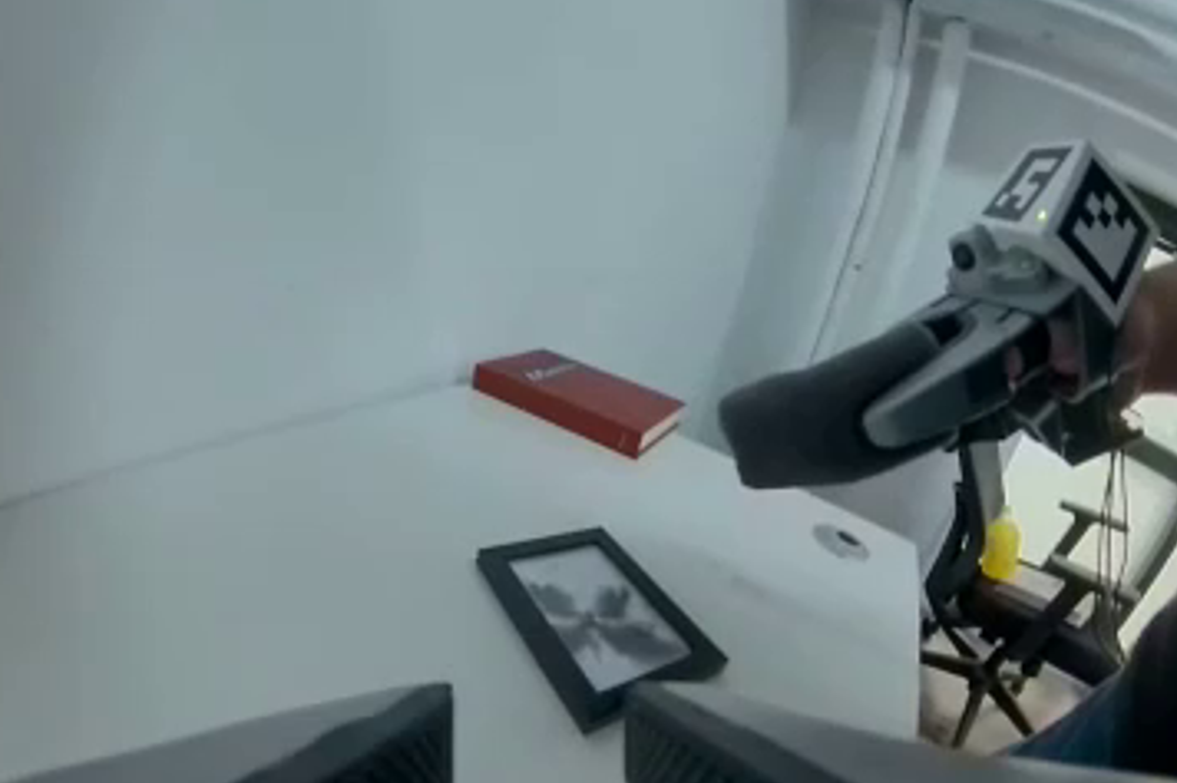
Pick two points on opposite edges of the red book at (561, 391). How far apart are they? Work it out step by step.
Physical size ~ 26.8 cm
Opposite edges: (485, 361), (666, 433)
Apparent size = sqrt((666 - 485)**2 + (433 - 361)**2) = 195 px
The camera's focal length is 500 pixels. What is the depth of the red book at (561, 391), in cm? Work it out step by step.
Depth = focal length * physical size / apparent size = 500 * 26.8 / 195 = 68.7 cm
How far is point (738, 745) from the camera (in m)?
0.070
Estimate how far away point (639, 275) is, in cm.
100.8
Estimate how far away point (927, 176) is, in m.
1.164
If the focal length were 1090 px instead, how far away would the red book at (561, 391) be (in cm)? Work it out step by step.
Depth = focal length * physical size / apparent size = 1090 * 26.8 / 195 = 149.8 cm
